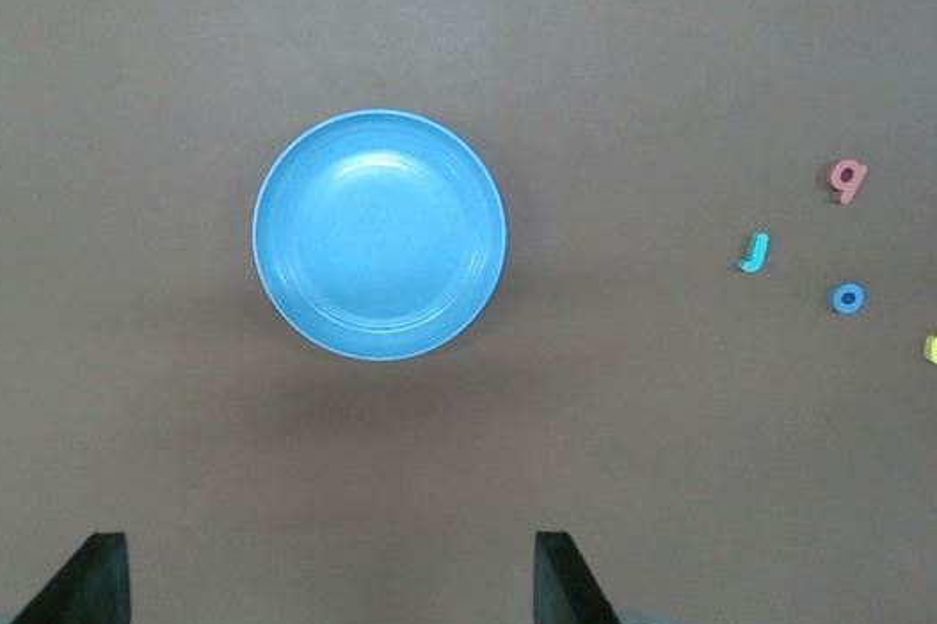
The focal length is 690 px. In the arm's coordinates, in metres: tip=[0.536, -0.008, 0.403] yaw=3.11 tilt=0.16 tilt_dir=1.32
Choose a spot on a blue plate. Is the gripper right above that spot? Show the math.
Blue plate: pixel (377, 217)
Going straight down, the gripper lands at: (380, 244)
Offset right in the picture ~ -0.002 m
Offset up in the picture ~ 0.021 m
Picture right, in the arm's axes = (cos(yaw), sin(yaw)) = (cos(3.11), sin(3.11)) = (-1.000, 0.032)
Picture up, in the arm's axes = (-sin(yaw), cos(yaw)) = (-0.032, -1.000)
Move = offset right * picture right + offset up * picture up = -0.002 * (-1.000, 0.032) + 0.021 * (-0.032, -1.000) = (0.001, -0.021) m
New position = tip + move = (0.536, -0.008) + (0.001, -0.021) = (0.537, -0.029) m
Distance to move = sqrt(0.001**2 + (-0.021)**2) = 0.021 m
Lined up (within 0.02 m)? 0.021 >= 0.02, so no
